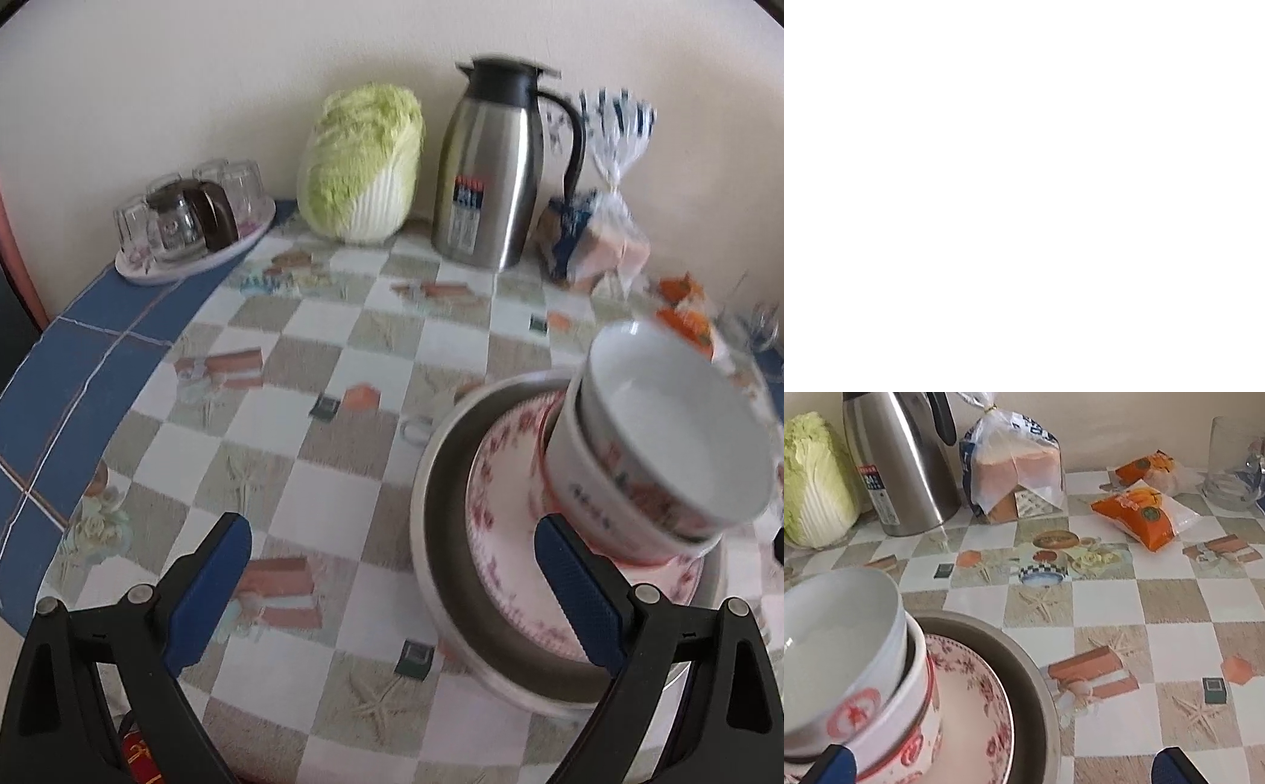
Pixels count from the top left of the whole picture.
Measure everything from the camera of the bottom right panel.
depth of the steel jug at column 900, row 441 - 415mm
the cabbage at column 807, row 480 z distance from camera - 419mm
shallower of the wide metal basin at column 1029, row 698 and the point at column 1213, row 399 - the wide metal basin at column 1029, row 698
nearest pick (the point at column 1068, row 676, the floral pink plate at column 971, row 758) - the floral pink plate at column 971, row 758
distance from the wide metal basin at column 1029, row 698 to the cabbage at column 807, row 480 - 429mm
distance from camera to the point at column 851, row 621 - 184mm
the point at column 1035, row 749 camera distance - 187mm
